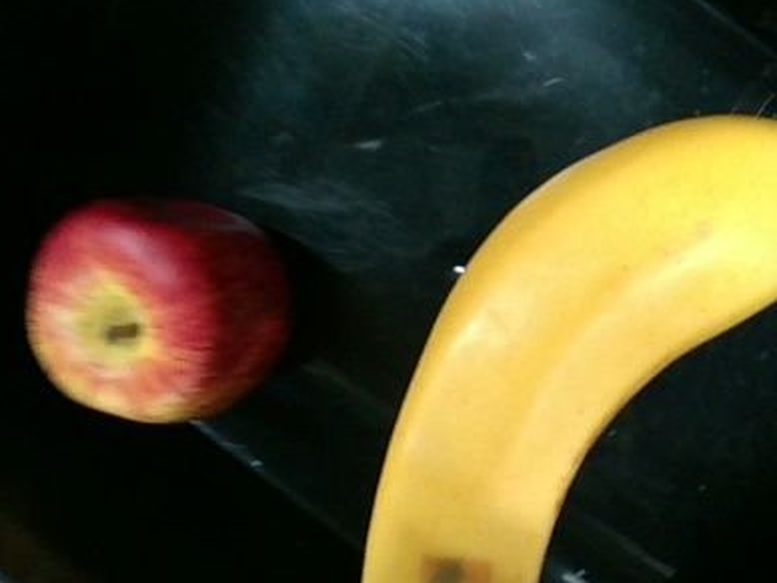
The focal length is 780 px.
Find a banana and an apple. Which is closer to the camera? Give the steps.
Banana: pixel (529, 399), depth: about 12.7 cm
Apple: pixel (155, 311), depth: about 21.4 cm
Comparison: 12.7 < 21.4
Closer to the camera: banana
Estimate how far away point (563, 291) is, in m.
0.122
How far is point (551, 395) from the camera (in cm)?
12.7
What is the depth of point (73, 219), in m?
0.219
